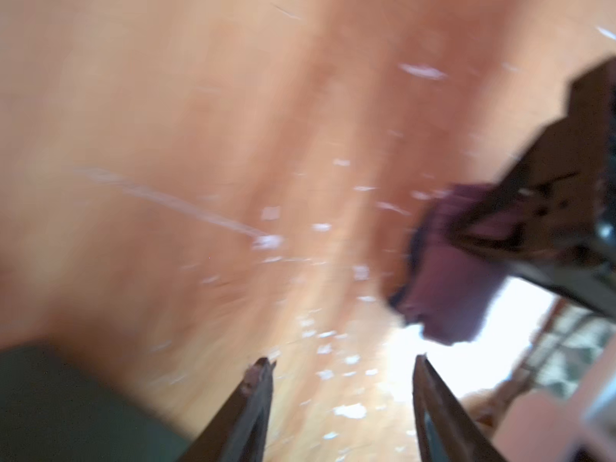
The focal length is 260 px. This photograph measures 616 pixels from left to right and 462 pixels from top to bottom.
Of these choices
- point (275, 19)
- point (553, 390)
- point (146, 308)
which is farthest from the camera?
point (146, 308)

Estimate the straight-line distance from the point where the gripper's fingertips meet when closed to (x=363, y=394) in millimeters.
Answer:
132

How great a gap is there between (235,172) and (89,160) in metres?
0.130

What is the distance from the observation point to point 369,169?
19.8 cm

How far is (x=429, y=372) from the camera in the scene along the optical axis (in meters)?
0.079

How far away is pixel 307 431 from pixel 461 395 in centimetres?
12.3

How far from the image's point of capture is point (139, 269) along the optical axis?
0.236 metres

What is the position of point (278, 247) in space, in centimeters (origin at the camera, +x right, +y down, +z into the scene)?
(-2.2, 1.2, 21.3)

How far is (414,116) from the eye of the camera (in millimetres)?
192

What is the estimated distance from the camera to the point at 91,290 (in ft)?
0.800

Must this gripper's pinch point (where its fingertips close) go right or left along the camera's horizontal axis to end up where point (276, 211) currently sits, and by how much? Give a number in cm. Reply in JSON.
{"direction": "left", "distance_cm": 3.4}

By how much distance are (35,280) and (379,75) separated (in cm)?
33.1

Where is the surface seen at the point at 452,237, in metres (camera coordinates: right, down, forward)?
(0.088, 0.004, 0.148)

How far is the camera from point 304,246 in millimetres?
209

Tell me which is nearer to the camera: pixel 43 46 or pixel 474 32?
pixel 474 32

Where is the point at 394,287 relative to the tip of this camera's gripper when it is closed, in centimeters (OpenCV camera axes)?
(5.7, -0.7, 10.0)

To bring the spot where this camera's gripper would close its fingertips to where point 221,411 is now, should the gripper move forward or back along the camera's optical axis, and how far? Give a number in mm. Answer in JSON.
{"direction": "back", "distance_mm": 23}

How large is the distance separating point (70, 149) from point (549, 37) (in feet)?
1.311

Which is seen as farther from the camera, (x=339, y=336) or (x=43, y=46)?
(x=43, y=46)

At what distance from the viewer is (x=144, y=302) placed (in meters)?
0.235

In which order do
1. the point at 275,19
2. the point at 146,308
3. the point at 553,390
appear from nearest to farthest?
the point at 553,390 < the point at 275,19 < the point at 146,308

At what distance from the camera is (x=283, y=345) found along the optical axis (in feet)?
0.700

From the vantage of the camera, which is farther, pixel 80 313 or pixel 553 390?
pixel 80 313

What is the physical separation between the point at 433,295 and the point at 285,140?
0.502 feet

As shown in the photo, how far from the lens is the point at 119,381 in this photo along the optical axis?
9.39 inches

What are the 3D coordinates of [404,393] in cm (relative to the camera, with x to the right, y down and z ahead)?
(7.5, 11.7, 19.6)

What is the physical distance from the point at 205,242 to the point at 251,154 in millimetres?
77
